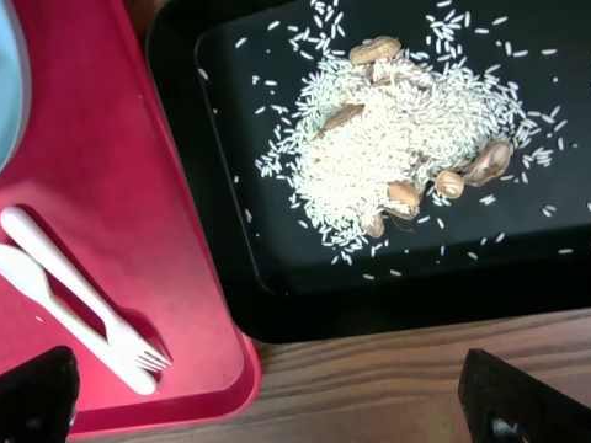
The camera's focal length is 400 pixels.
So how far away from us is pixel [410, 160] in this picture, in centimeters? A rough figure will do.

22 centimeters, roughly.

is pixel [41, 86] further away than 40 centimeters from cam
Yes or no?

no

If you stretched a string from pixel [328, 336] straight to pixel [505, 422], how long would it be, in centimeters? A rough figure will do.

The distance is about 15 centimeters.

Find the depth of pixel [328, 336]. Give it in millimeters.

232 millimeters.

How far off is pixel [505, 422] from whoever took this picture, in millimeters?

81 millimeters.

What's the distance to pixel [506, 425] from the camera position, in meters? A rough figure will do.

It's roughly 0.08 meters from the lens.

